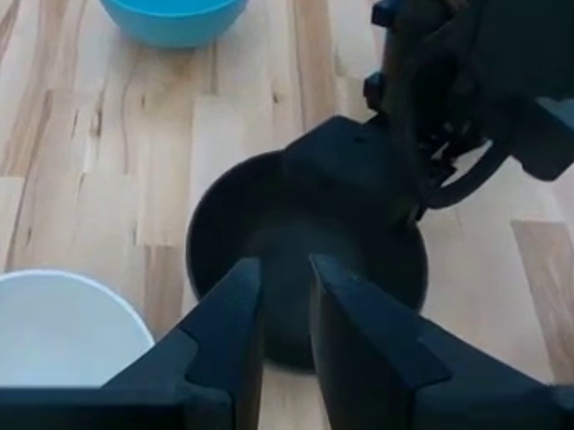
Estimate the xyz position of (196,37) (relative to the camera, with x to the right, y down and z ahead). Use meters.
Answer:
(-0.078, -0.152, 0.452)

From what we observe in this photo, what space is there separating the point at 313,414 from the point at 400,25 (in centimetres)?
24.9

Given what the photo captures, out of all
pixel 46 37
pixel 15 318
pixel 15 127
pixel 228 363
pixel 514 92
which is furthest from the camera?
pixel 46 37

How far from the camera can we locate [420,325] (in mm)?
77

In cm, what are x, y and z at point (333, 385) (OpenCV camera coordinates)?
(0.7, 2.7, 9.0)

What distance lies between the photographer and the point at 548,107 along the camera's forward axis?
0.25m

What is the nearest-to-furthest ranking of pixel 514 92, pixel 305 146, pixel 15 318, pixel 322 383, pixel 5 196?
pixel 322 383
pixel 514 92
pixel 305 146
pixel 15 318
pixel 5 196

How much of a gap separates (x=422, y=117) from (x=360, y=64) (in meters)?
0.27

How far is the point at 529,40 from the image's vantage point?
18.4 cm

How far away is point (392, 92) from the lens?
0.28 metres

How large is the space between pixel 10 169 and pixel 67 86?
0.10 meters

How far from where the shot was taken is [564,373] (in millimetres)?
408

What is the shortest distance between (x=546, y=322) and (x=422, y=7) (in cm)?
27.6

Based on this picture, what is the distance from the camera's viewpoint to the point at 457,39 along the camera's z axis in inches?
7.42

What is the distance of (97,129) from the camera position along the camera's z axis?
447 mm

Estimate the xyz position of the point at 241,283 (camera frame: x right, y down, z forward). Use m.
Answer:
(-0.008, 0.011, 0.091)

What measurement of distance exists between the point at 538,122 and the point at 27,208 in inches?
13.80

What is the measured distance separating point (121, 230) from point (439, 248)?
0.25 metres

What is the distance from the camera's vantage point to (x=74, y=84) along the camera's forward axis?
18.34 inches

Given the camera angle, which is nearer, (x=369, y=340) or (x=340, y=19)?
(x=369, y=340)

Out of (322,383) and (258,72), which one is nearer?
(322,383)

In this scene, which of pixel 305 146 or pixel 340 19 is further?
pixel 340 19

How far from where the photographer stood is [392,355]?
0.222 ft
